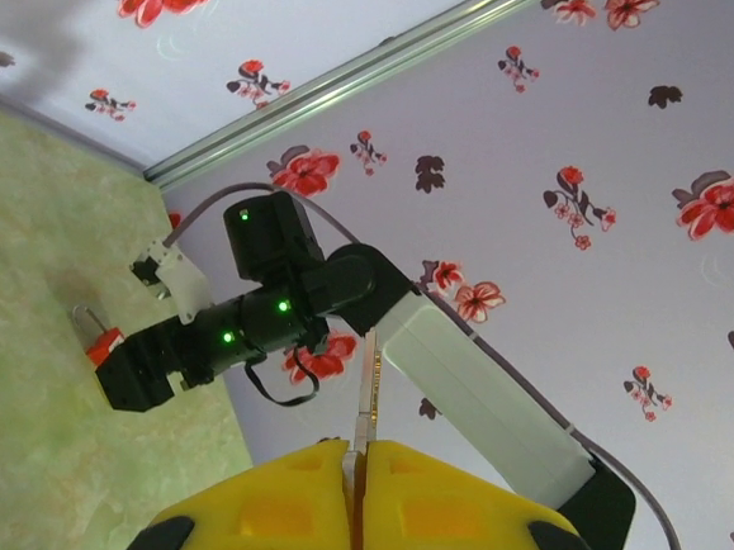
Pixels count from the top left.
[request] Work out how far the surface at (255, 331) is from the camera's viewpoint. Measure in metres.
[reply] 0.405
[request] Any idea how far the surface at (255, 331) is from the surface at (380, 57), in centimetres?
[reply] 51.0
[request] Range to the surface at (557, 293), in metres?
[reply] 0.689
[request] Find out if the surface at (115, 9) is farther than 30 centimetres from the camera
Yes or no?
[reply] yes
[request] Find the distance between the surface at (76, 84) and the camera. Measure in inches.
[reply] 22.2
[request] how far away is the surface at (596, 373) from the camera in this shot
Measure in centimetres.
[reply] 66.9
